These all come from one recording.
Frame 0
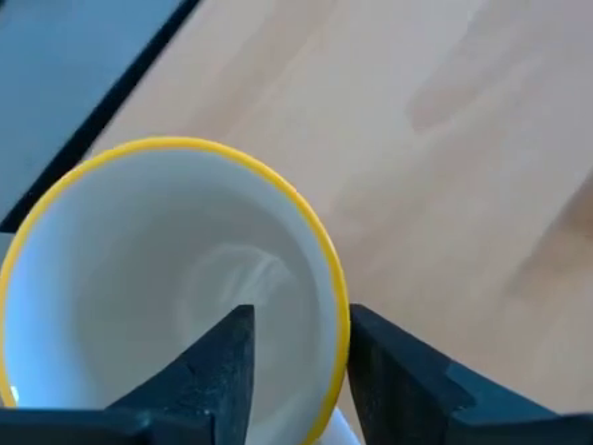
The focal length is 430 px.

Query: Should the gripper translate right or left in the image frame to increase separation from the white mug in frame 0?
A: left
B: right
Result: B
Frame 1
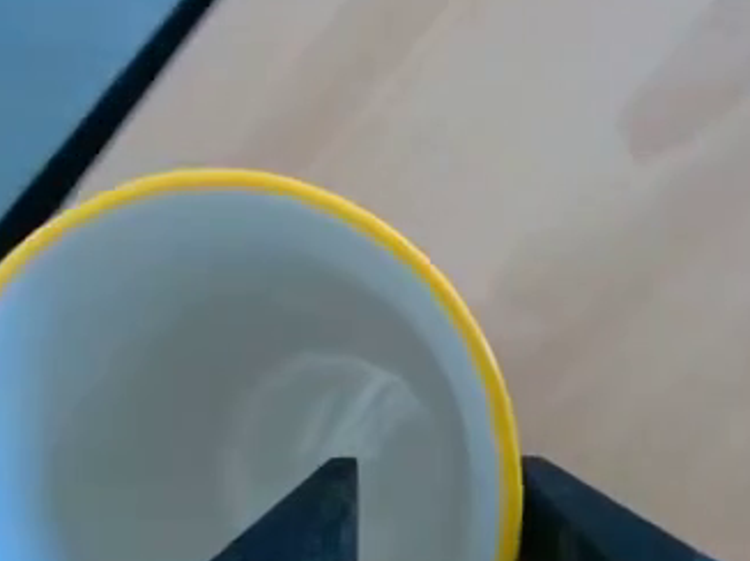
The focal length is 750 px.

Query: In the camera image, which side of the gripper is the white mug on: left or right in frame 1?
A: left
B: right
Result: A
